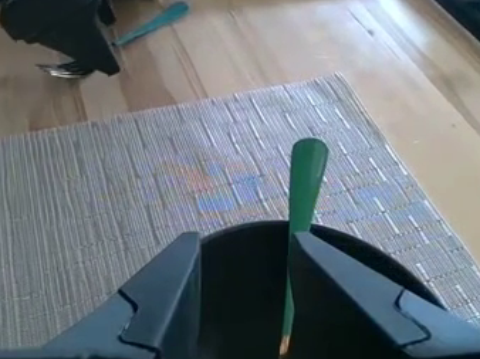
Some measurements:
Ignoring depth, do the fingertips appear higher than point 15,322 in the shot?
yes
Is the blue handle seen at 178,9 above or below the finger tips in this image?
above
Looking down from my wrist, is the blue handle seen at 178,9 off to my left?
yes
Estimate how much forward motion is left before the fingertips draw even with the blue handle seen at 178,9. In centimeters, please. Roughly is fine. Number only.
39
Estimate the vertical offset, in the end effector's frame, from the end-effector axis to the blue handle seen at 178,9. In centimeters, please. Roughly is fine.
up: 5
